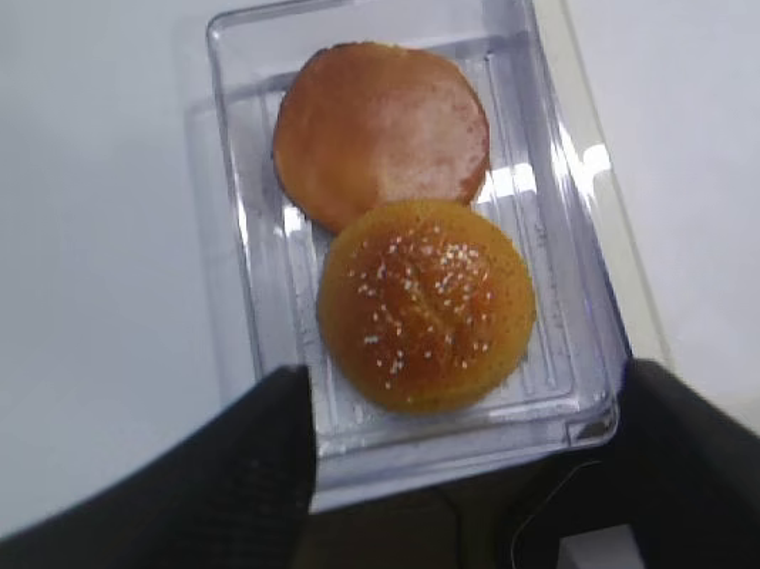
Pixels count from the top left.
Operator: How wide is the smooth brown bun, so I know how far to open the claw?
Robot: about 93 mm
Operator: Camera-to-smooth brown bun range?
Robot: about 305 mm
